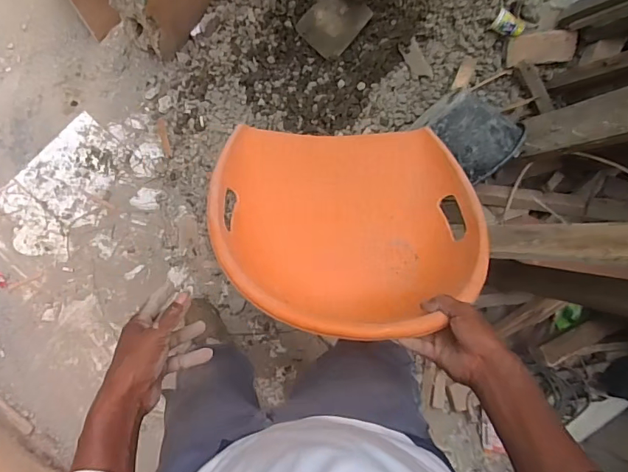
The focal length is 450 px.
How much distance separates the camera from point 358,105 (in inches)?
52.76

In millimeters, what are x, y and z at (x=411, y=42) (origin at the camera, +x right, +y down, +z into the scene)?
(296, -593, 1370)

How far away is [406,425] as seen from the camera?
556 mm

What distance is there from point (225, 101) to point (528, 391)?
1.120 m

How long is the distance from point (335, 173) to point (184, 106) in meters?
0.740

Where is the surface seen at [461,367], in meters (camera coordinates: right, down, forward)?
(0.174, 0.156, 0.572)

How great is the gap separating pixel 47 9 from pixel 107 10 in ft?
0.856

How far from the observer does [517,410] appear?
511mm

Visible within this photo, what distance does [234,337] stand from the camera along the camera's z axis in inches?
53.69

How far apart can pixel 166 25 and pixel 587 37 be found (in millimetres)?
1167

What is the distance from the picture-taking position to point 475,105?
1.142m

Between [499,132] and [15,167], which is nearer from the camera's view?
[499,132]

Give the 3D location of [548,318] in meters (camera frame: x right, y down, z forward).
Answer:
(0.666, 0.232, 1.373)

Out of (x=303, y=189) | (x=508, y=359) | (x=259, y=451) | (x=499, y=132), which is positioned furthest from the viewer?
(x=499, y=132)

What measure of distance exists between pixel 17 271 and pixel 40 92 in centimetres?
53.8

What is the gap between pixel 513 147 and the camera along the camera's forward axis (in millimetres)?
1132

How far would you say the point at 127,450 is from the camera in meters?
0.453

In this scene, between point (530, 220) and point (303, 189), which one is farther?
point (530, 220)

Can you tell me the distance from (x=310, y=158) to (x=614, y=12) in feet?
3.090

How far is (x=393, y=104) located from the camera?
134.6 cm

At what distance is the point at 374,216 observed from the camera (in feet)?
2.544

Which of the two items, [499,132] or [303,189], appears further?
[499,132]

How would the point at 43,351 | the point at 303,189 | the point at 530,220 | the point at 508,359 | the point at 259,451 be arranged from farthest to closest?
the point at 530,220 > the point at 43,351 > the point at 303,189 > the point at 508,359 > the point at 259,451
